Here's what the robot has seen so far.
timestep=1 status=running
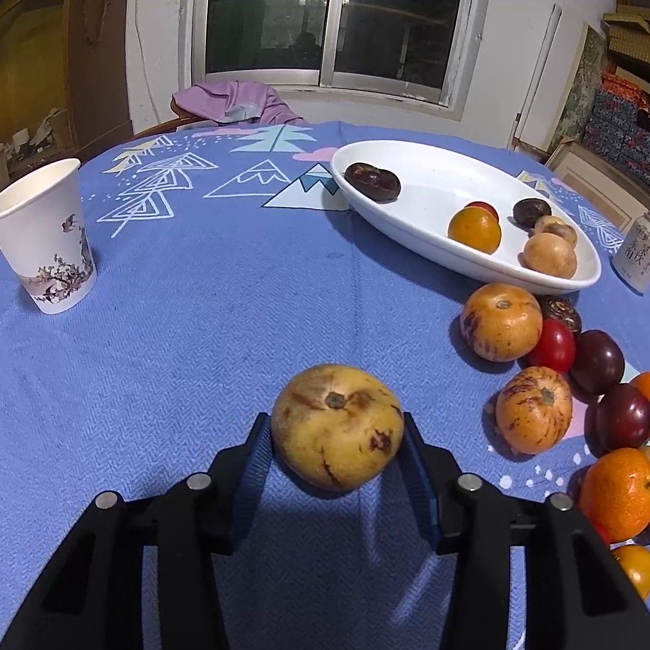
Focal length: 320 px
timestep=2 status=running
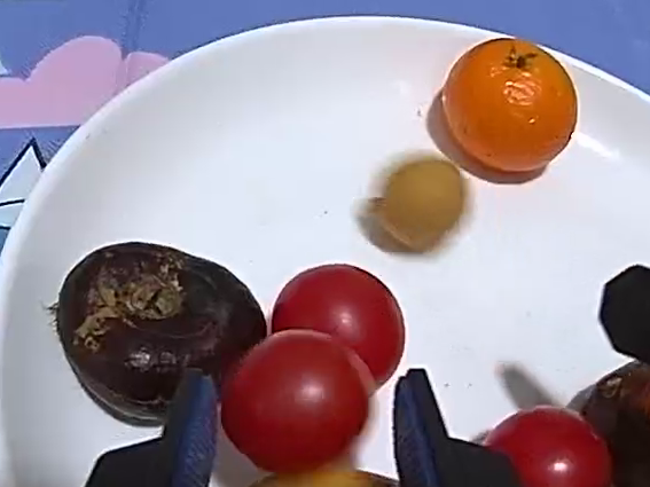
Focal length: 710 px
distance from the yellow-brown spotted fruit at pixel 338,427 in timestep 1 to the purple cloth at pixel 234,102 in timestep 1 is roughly 104.5 cm
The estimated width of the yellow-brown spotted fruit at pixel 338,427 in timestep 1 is 4.2 cm.
